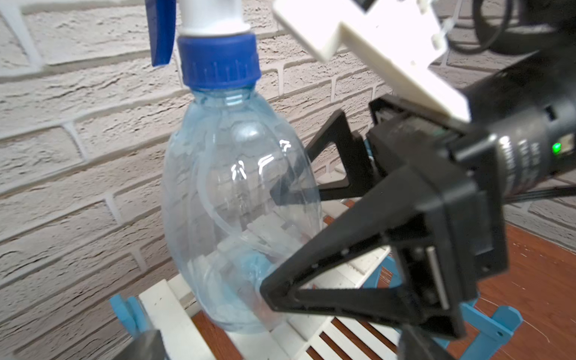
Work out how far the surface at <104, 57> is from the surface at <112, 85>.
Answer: 2.6 cm.
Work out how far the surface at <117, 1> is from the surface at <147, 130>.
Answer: 12.6 cm.
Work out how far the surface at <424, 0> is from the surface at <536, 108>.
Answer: 6.3 cm.
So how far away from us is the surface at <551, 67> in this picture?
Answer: 11.4 cm.
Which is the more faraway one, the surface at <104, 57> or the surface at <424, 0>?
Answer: The surface at <104, 57>.
